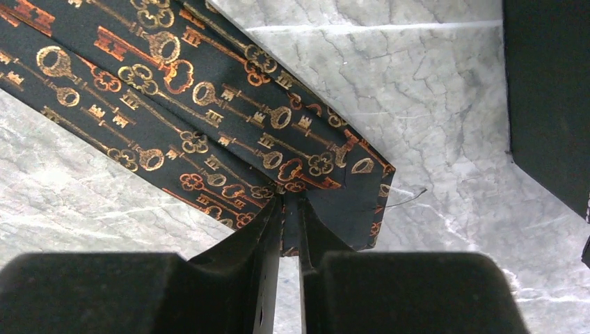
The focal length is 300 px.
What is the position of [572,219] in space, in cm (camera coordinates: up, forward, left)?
(-3.4, 19.1, -17.4)

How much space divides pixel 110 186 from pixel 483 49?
0.170m

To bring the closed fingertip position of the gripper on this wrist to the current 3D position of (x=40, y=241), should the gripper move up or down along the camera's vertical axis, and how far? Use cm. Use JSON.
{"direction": "down", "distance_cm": 1.9}

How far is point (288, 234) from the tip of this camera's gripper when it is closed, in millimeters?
15

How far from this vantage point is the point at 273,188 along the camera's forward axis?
0.142m

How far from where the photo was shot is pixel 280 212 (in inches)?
5.02

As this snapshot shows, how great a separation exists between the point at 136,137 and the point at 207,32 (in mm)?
51

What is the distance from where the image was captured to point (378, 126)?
0.135m

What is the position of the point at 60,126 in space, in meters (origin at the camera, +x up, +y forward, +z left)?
(0.015, 0.117, 0.094)

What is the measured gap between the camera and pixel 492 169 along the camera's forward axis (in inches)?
6.20

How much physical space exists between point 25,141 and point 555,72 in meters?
0.200

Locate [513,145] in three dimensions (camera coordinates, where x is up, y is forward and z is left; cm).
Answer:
(1.0, 14.7, -10.5)

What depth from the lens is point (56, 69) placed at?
0.103m

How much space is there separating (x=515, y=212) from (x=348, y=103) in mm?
133

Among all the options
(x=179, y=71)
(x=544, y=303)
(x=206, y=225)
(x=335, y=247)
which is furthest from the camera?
(x=544, y=303)

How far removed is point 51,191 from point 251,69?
0.350 feet

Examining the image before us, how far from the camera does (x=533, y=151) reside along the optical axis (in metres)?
0.134

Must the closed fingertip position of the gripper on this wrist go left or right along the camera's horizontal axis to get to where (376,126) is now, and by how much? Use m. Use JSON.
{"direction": "right", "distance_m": 0.039}

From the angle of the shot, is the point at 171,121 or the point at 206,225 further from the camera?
the point at 206,225

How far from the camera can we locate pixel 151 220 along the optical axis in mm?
150

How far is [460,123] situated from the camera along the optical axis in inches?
5.46

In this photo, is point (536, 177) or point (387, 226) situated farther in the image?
point (387, 226)

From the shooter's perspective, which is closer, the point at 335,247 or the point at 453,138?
the point at 335,247

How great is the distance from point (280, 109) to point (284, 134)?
11 mm

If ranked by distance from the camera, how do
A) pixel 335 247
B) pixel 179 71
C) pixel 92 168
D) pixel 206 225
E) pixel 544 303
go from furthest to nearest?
pixel 544 303, pixel 206 225, pixel 92 168, pixel 179 71, pixel 335 247

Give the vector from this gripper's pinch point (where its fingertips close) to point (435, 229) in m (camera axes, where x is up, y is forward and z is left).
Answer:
(-0.019, 0.031, -0.086)

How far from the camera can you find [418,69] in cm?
12.2
